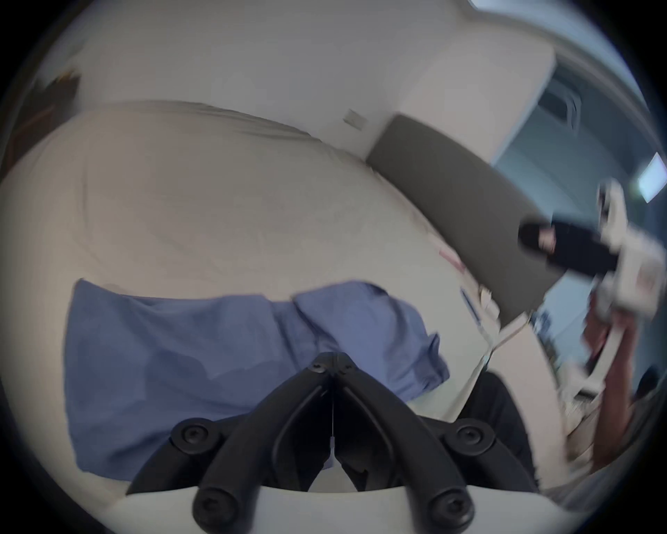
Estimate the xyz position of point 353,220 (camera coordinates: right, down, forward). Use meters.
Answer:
(0.051, -0.121, 0.494)

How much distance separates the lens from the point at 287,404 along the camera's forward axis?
0.06 meters

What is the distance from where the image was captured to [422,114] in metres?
1.05

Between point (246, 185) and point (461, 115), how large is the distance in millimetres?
1373

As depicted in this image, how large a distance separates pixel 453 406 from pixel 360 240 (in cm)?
39.1

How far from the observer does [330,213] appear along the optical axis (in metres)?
0.45

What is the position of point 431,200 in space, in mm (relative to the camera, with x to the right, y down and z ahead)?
(567, -393, 1016)

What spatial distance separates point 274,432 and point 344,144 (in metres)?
1.60

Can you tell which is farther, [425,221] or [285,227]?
[425,221]

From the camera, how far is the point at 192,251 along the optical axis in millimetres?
199

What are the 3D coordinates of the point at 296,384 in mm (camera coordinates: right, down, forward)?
(-16, 50, 74)

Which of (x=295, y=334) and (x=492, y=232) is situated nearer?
(x=295, y=334)

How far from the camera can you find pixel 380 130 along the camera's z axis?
4.251 ft

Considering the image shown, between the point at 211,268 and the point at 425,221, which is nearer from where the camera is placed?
the point at 211,268

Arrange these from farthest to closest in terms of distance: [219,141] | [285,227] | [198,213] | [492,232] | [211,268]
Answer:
1. [492,232]
2. [219,141]
3. [285,227]
4. [198,213]
5. [211,268]

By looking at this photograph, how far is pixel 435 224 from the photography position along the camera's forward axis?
3.293 ft

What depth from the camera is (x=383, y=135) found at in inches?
50.45

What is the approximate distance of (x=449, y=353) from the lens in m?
0.34

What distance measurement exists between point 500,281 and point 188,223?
1.11m

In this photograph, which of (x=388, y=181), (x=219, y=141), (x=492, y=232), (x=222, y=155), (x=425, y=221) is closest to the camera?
(x=222, y=155)

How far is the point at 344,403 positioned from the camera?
0.07 m

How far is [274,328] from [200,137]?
577 millimetres

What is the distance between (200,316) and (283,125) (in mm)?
1263
